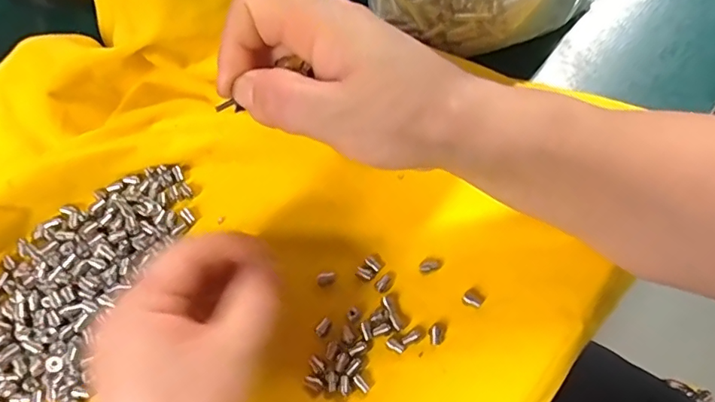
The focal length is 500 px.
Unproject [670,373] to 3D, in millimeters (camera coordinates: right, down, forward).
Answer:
(304, 168, 489)

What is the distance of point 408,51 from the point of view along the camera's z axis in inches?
7.65

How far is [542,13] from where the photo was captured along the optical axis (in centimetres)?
29.6

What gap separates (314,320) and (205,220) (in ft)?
0.303

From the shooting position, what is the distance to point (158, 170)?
1.037 ft

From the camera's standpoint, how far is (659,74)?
33.3 centimetres

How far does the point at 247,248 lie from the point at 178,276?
35mm

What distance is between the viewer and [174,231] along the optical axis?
0.303m

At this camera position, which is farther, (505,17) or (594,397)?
(594,397)

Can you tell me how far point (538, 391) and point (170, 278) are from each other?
197mm

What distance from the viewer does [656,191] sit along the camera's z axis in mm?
223

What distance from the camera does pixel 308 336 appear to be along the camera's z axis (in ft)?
0.921

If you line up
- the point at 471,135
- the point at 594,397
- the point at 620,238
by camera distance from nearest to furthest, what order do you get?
the point at 471,135, the point at 620,238, the point at 594,397

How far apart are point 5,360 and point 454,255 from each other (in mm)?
255

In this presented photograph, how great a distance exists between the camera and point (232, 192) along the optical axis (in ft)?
1.032

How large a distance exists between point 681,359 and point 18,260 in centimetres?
55.5

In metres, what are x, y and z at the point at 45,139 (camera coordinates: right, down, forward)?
(-0.207, -0.041, 0.334)

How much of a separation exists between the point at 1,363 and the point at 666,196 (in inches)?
13.73

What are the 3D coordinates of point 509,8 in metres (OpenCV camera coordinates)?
(0.082, -0.105, 0.274)

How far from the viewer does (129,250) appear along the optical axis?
29.5 centimetres

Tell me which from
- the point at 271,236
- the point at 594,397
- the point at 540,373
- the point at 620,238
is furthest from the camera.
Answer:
the point at 594,397

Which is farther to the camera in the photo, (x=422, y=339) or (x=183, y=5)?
(x=183, y=5)
